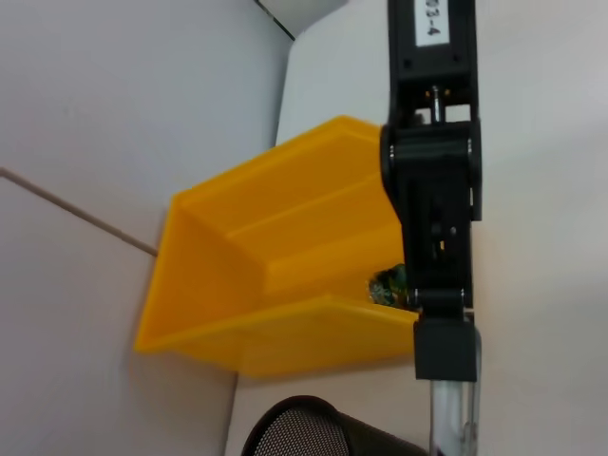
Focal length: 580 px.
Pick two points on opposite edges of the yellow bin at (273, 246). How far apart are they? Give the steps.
True span ≈ 17.1 cm
Edges: (245, 163), (284, 374)
Span in pixels = sqrt((284 - 245)^2 + (374 - 163)^2) = 215 px
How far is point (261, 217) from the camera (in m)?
0.49
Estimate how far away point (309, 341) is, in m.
0.39
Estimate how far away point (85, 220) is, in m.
0.44
